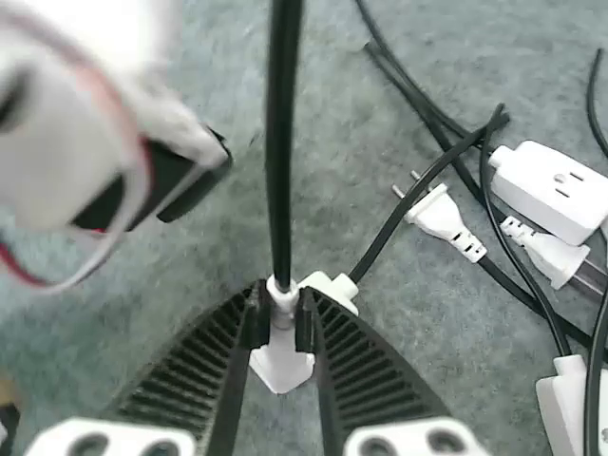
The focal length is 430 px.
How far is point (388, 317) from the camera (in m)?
0.20
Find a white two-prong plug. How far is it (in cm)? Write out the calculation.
Pixel: (435, 214)
Edges: (421, 198), (481, 258)
Apparent span = sqrt((481 - 421)**2 + (258 - 198)**2) = 85 px
Real span ~ 4.0 cm
Distance = focal length * real span / apparent span = 430 * 4.0 / 85 = 20.2 cm
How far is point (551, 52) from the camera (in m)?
0.25
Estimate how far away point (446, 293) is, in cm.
20.8
